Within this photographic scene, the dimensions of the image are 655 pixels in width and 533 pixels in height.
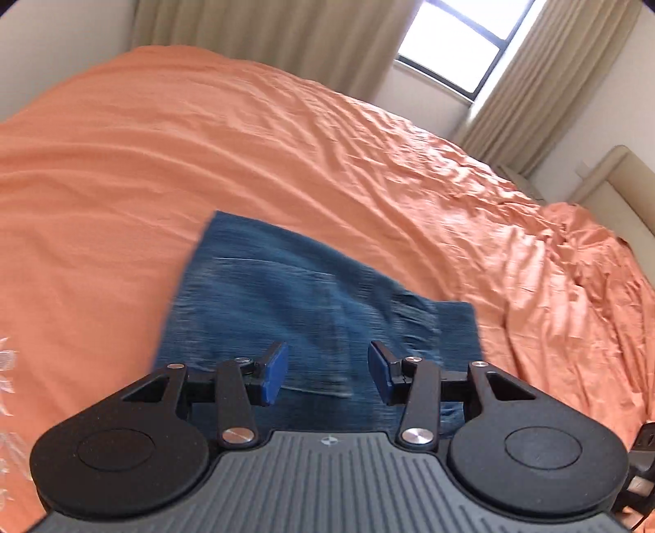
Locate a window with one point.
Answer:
[463, 41]

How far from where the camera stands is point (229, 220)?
340 mm

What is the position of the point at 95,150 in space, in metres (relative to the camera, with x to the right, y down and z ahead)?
(-0.341, -0.181, 0.327)

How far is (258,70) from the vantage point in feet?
2.587

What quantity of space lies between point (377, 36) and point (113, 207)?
1413 millimetres

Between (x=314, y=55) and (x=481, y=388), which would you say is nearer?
(x=481, y=388)

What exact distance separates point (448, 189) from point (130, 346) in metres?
0.721

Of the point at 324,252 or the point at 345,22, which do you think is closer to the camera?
the point at 324,252

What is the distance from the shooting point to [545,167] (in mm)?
1544

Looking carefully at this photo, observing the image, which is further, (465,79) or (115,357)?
(465,79)

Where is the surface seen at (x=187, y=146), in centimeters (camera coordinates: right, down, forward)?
(-21.3, -19.5, 40.6)

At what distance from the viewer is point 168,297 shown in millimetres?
270

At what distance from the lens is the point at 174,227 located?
1.070 feet

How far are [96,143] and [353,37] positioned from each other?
1.321 metres

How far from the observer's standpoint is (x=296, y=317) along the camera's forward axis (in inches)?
10.89

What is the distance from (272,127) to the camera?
0.550 meters

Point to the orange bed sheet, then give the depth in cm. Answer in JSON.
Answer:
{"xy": [205, 144], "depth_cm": 42.4}

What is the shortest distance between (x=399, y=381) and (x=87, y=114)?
0.629m

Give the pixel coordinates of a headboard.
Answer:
[618, 185]

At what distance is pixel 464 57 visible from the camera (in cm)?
131.0
